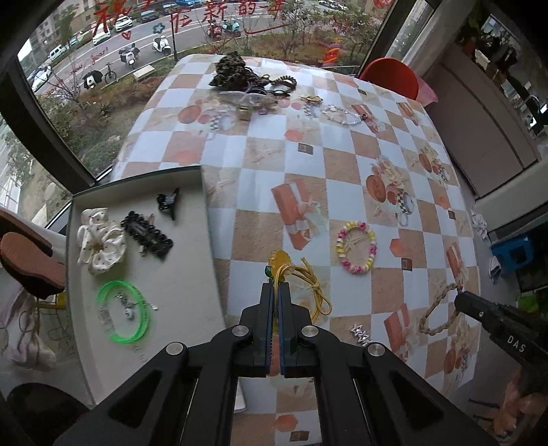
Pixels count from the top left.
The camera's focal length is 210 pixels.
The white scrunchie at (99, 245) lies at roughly eight inches from the camera.
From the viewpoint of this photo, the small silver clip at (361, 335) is ten inches away.
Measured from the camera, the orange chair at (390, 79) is thirty-one inches away.
